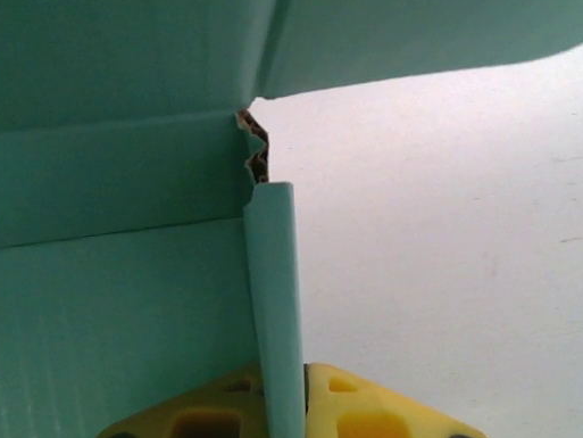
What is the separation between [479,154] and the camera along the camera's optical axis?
7.00 inches

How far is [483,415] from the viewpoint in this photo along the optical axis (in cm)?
14.6

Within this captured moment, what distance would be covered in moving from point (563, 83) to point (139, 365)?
19.3 centimetres

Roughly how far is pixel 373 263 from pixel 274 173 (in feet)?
0.182

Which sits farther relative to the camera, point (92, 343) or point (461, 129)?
point (461, 129)

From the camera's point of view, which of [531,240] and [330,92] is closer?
[531,240]

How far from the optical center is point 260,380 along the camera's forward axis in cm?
8.1

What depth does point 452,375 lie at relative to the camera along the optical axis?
15.1 centimetres

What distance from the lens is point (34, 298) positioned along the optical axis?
101 mm

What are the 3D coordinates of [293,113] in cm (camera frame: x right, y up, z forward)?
(0.1, 4.6, 19.5)

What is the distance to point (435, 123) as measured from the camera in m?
0.185

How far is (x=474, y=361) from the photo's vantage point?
0.152 meters

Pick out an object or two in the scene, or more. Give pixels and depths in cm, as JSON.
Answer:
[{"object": "box floor", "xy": [78, 349], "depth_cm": 10.0}]

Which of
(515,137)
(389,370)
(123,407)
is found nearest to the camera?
(123,407)

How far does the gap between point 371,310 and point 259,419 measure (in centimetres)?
9.9

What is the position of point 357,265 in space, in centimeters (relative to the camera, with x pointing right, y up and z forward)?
(2.5, -1.8, 16.9)

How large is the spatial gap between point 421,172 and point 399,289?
0.160ft

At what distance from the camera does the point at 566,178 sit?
0.557 ft
